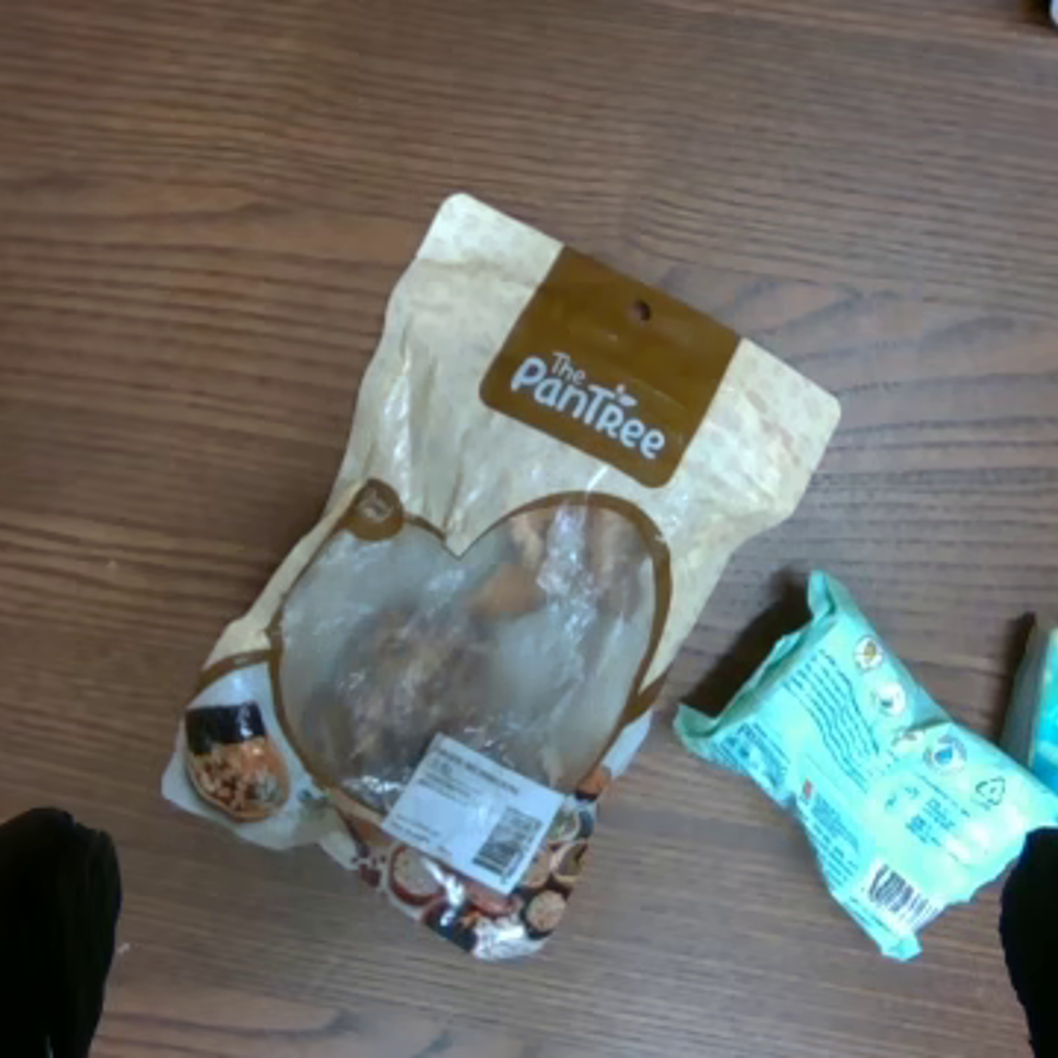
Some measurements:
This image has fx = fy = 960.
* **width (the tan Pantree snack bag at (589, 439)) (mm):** 129
